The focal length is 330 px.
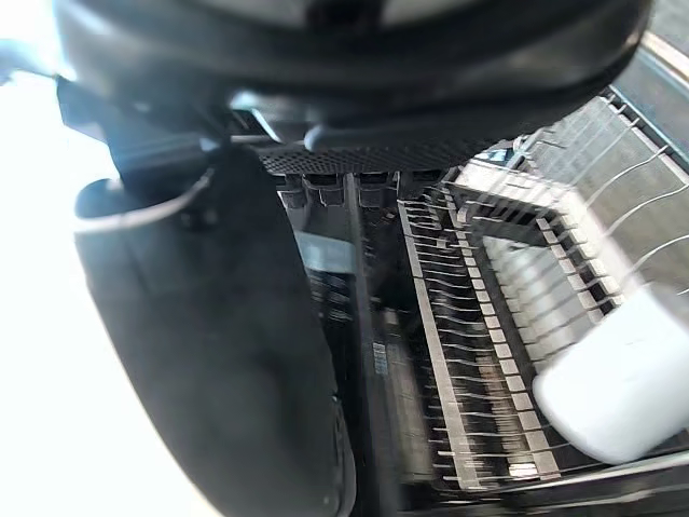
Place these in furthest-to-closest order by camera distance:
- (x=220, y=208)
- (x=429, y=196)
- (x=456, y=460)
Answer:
1. (x=429, y=196)
2. (x=456, y=460)
3. (x=220, y=208)

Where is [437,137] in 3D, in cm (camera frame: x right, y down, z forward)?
(1.6, -2.1, 5.8)

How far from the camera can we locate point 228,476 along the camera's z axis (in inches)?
2.39

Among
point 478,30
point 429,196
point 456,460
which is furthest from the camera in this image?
point 429,196

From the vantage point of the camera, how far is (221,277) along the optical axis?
6.6 centimetres

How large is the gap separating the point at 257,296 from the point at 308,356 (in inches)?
0.71

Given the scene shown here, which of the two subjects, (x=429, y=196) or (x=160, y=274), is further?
(x=429, y=196)

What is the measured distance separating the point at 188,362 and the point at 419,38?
0.064 m

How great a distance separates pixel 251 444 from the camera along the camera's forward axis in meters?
0.063

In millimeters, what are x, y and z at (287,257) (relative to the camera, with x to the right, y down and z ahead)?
(-13, 0, 76)

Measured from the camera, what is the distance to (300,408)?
2.72 inches

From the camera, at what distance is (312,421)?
0.070 metres

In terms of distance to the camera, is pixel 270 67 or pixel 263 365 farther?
pixel 263 365

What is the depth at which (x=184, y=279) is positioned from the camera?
2.40 inches

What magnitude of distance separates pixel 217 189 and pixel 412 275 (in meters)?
0.418

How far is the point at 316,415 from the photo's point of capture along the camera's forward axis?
0.071m

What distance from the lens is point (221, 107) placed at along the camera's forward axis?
0.052 meters

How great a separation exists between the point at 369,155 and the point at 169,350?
0.193 ft

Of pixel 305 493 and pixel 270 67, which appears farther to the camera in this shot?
pixel 305 493

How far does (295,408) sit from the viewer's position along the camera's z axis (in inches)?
2.69

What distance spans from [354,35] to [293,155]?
0.149 feet

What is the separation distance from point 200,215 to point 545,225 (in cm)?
73.4

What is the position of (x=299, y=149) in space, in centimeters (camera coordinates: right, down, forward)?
(-1.1, -2.6, 8.0)
